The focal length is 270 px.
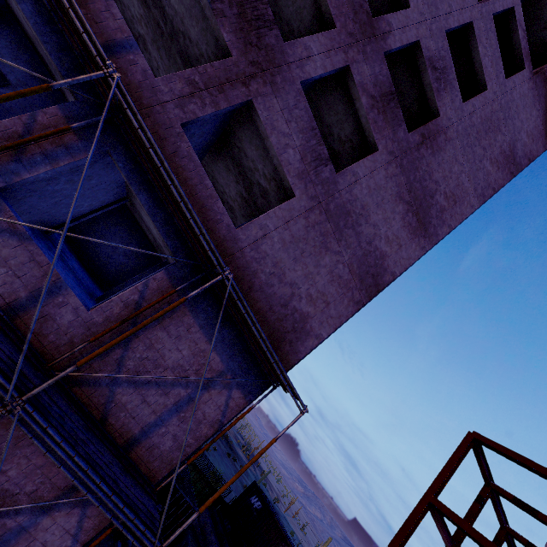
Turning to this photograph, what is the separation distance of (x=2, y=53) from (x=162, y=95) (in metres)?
10.5

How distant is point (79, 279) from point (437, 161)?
16423 mm

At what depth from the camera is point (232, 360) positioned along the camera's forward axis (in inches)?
303

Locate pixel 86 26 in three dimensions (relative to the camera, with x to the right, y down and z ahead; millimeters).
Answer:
(-3027, -4011, 4434)

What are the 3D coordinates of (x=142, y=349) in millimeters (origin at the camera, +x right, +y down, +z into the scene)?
(-3185, 1837, 6641)

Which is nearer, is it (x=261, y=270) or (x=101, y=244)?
(x=261, y=270)

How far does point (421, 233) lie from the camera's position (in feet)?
36.5

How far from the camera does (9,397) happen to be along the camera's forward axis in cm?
420

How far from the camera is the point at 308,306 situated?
28.8 feet

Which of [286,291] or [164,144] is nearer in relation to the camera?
[164,144]

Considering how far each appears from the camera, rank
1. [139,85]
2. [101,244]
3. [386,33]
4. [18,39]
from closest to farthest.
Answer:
1. [139,85]
2. [386,33]
3. [18,39]
4. [101,244]

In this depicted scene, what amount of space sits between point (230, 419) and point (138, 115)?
24.9 ft

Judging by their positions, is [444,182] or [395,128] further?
[444,182]

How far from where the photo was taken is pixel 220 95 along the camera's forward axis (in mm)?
7191

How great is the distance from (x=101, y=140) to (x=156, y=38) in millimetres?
8226

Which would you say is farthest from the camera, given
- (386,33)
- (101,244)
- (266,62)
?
(101,244)

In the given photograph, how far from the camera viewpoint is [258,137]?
9.09 m

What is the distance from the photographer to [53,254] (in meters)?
11.0

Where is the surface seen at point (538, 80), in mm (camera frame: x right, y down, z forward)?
(14471, -10510, 14914)

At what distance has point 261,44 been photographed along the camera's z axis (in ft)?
25.1

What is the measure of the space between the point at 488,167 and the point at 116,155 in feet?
51.4

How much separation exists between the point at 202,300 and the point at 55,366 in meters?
3.38

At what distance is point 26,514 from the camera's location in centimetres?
578
